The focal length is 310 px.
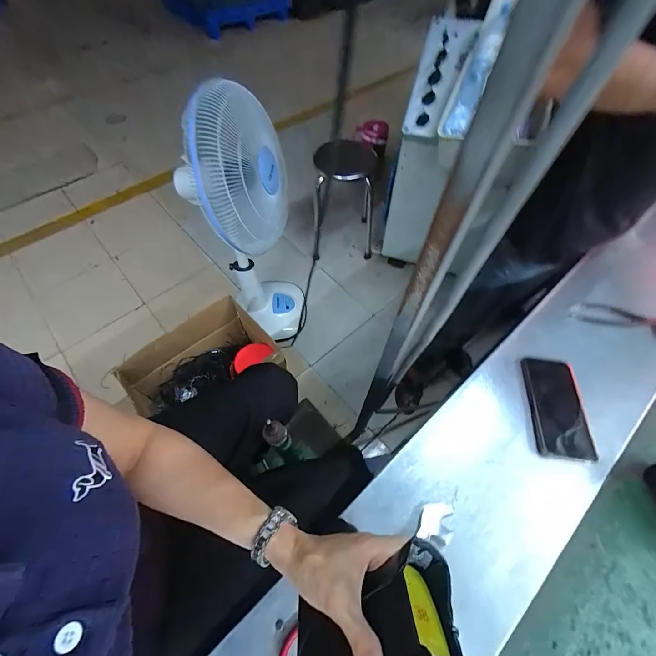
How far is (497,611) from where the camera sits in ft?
1.290

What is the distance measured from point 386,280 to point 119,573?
156.3 centimetres

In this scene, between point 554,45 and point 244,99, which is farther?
point 244,99

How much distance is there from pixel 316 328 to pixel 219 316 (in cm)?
52.2

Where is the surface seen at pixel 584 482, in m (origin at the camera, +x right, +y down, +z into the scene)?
(0.374, 0.226, 0.459)

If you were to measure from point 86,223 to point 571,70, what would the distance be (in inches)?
90.38

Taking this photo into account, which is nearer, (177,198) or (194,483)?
(194,483)

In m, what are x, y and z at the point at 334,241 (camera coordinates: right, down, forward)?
(0.036, -0.473, 1.718)

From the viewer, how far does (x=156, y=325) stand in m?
1.541

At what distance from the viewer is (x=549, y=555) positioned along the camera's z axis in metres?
0.416

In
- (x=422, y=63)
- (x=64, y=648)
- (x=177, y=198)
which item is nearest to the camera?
(x=64, y=648)

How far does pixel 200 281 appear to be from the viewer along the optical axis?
1.641 meters

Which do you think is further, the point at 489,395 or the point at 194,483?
the point at 489,395

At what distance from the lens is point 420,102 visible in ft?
3.335

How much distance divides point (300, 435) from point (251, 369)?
2.350ft

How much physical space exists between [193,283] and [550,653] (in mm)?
1714

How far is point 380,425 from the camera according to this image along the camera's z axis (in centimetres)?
123.8

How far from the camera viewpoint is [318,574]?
0.879 ft

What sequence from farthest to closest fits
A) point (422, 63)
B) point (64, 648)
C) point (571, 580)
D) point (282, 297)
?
1. point (282, 297)
2. point (422, 63)
3. point (571, 580)
4. point (64, 648)

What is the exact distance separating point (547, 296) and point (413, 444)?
1.385 feet

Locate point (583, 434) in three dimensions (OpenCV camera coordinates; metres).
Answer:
(0.396, 0.165, 0.488)

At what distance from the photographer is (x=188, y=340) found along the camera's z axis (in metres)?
1.198

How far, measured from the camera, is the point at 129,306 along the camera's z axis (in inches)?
63.12
